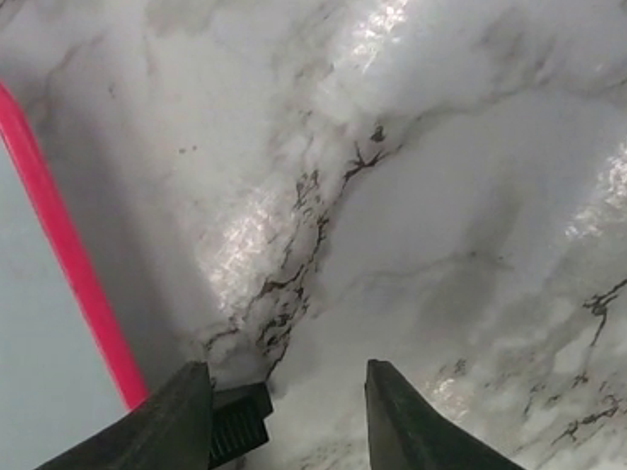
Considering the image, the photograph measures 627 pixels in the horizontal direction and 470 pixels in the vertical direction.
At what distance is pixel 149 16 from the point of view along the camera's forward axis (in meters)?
0.162

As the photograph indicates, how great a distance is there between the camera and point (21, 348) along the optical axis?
147mm

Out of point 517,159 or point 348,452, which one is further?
point 348,452

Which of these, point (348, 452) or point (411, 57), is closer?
point (411, 57)

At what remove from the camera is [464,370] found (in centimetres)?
16.7

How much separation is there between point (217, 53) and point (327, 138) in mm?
33

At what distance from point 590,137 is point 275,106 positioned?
2.85 inches

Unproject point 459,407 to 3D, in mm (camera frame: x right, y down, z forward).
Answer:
(38, 45, 170)

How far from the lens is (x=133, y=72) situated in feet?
0.545

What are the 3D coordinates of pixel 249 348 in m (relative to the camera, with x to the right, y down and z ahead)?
(-0.017, 0.030, 0.176)

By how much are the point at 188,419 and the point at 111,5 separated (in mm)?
101

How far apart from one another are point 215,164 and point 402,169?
0.151 ft

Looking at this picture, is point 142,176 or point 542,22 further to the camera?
point 142,176

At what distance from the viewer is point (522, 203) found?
0.514ft

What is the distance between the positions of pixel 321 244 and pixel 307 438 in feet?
0.179

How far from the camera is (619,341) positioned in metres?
0.159

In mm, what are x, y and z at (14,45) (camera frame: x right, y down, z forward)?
(-74, -47, 170)

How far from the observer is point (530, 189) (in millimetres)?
156

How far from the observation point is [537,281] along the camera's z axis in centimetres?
16.0

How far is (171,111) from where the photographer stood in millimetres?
166

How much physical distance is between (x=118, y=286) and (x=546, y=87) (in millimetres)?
117
